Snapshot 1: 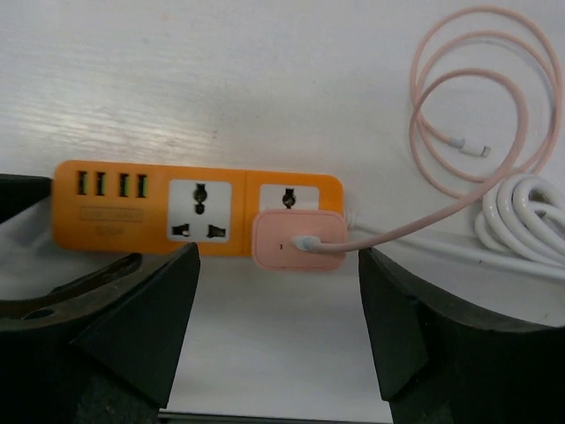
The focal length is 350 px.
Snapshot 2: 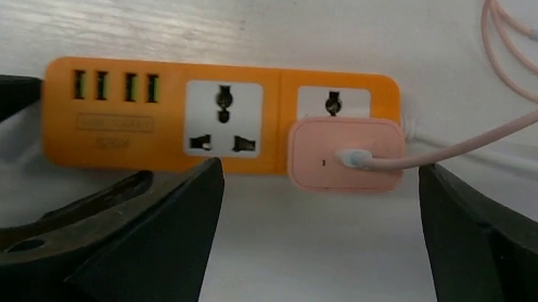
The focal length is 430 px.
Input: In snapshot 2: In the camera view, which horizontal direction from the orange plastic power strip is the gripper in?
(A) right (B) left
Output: A
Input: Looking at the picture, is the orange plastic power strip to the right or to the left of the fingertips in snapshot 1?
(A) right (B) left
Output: B
